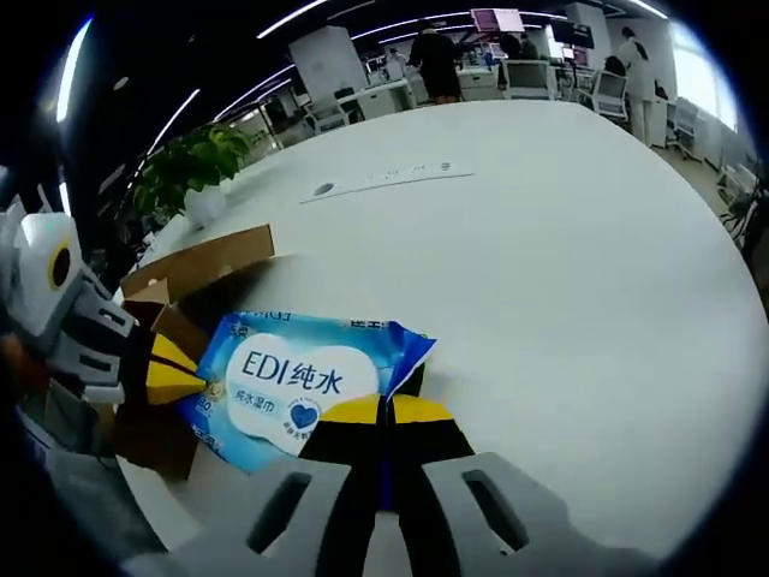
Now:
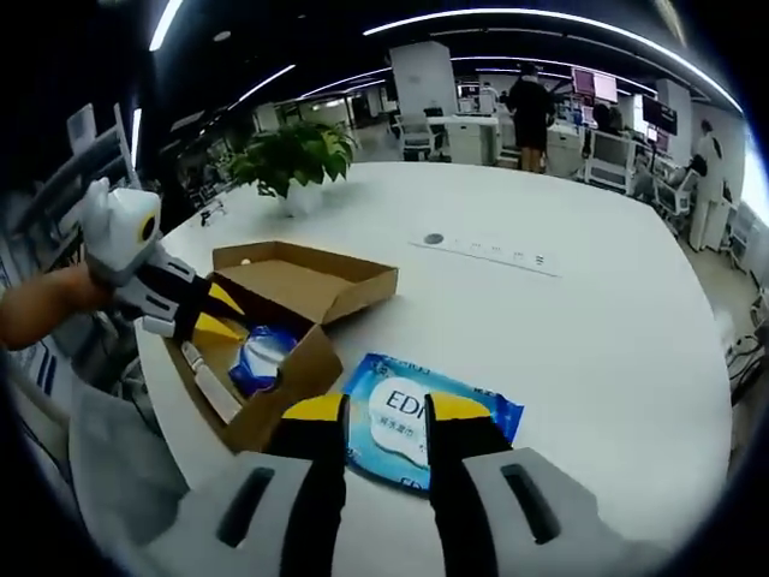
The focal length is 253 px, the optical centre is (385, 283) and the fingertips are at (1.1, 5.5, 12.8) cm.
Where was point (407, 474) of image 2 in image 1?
[275, 464]
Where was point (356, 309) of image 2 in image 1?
[220, 278]
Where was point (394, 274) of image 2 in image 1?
[266, 232]
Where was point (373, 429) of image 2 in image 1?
[230, 409]
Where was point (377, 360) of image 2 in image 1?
[235, 319]
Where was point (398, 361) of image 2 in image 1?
[253, 312]
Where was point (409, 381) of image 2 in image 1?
[268, 336]
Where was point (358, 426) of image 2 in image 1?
[217, 407]
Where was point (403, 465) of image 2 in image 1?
[268, 454]
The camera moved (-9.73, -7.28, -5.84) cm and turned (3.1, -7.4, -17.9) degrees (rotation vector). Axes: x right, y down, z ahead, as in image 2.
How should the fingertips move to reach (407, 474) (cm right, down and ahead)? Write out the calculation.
Same point in image 1: (275, 464)
Lens distortion: too large to triangulate
Estimated depth: about 16.9 cm
Right of the camera: about 1.9 cm
Down from the camera: about 16.1 cm
From the fingertips = (right, down, depth) - fingertips = (1.9, 16.1, 16.9) - (1.1, 5.5, 12.8) = (0.8, 10.6, 4.1) cm
Between the fingers? no
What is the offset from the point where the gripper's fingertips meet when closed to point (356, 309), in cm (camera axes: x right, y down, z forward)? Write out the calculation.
Same point in image 1: (220, 278)
Lens distortion: too large to triangulate
Estimated depth: about 28.9 cm
Right of the camera = (x - centre x) * depth / focal length = (356 - 385) * 28.9 / 253 = -3.3 cm
Down from the camera = (y - centre y) * depth / focal length = (309 - 283) * 28.9 / 253 = 3.0 cm
From the fingertips = (right, down, depth) - fingertips = (-3.3, 3.0, 28.9) - (1.1, 5.5, 12.8) = (-4.4, -2.5, 16.1) cm
Between the fingers? no
